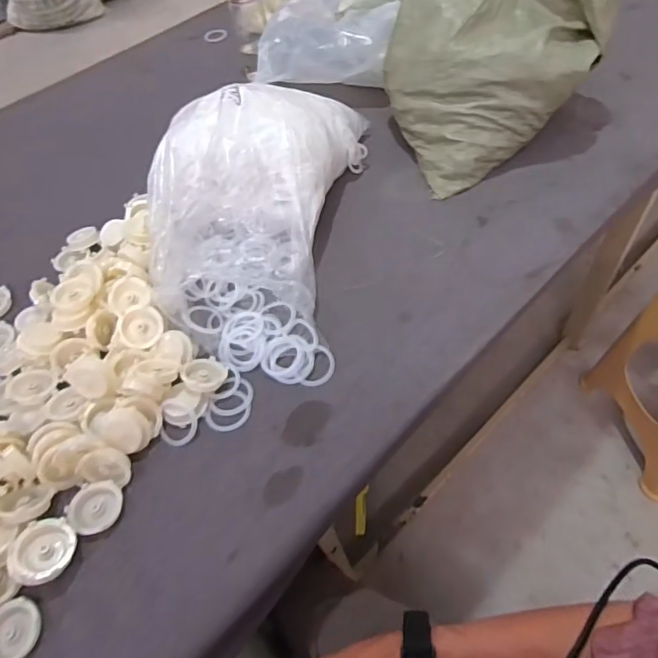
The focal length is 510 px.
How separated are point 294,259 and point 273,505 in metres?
0.33

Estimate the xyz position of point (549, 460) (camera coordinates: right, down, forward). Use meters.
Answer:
(0.549, 0.324, 1.250)

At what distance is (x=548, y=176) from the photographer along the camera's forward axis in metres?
0.85

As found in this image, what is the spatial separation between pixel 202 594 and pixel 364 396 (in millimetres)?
277

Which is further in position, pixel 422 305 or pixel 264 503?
pixel 422 305

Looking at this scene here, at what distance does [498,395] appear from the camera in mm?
1317

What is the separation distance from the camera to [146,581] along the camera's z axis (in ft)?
1.81

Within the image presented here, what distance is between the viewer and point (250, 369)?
683 mm

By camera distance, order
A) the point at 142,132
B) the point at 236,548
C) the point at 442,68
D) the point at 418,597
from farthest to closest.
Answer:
the point at 142,132 > the point at 418,597 > the point at 442,68 > the point at 236,548

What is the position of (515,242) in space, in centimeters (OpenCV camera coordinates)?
(28.7, -13.3, 76.3)

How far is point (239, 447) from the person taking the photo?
2.076 ft

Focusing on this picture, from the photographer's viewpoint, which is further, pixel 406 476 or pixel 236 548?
pixel 406 476

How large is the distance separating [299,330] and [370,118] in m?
0.50

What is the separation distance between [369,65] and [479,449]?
90.5 cm

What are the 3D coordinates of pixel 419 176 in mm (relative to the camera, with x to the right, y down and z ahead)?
(161, -269, 877)

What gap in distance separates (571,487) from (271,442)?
912 mm

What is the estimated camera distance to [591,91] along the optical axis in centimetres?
99.8

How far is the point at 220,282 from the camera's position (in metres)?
0.77

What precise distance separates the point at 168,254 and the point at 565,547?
105.9 centimetres

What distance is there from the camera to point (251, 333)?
708 mm

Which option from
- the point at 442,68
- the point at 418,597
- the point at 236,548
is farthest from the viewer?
the point at 418,597

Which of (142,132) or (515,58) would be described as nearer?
(515,58)

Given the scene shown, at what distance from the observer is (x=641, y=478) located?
1.19m
